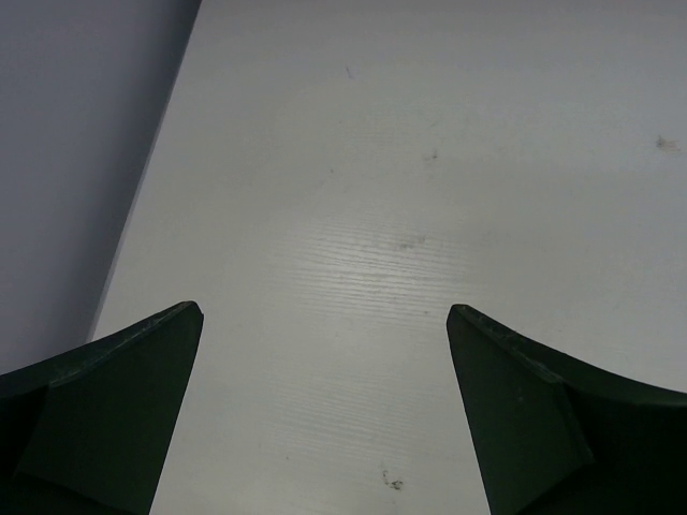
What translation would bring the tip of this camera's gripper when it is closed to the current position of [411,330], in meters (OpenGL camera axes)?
(0.064, -0.037, -0.188)

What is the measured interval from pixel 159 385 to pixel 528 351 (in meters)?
0.098

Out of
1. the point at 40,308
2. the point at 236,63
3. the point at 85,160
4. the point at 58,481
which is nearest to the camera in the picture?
the point at 58,481

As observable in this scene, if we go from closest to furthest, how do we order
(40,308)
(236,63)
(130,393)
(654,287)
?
(130,393) < (654,287) < (40,308) < (236,63)

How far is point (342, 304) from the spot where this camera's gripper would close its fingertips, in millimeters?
205

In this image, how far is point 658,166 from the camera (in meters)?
0.346

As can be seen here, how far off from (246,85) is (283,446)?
0.360 meters

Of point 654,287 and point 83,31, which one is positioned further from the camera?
point 83,31

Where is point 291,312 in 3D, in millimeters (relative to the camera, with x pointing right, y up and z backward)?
(-41, -41, -359)

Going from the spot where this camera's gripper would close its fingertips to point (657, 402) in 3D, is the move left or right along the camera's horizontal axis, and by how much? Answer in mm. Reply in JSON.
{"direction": "right", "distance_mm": 51}

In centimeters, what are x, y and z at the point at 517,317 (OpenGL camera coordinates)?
(14.0, -4.1, -32.7)

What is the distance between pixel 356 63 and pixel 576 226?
265 mm

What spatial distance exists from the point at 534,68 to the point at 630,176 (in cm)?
13.6

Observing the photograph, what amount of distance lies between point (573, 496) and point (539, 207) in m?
0.319

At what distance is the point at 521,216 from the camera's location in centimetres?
35.2

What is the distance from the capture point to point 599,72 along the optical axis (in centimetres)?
38.2

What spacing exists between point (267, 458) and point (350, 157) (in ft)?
0.890

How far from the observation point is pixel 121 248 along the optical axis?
0.408 meters

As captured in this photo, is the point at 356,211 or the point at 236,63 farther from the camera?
the point at 236,63

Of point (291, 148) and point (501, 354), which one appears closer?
point (501, 354)

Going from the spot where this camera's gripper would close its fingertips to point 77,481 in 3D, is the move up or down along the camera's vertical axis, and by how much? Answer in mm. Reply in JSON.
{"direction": "down", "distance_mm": 26}

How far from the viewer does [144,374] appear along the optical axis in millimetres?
108

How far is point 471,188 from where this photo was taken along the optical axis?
14.45 inches

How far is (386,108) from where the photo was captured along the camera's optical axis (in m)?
0.407

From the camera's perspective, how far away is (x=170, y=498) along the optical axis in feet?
1.076

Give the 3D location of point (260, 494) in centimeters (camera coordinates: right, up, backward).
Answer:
(-6.0, -17.6, -31.8)

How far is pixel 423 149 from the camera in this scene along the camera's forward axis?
0.387 m
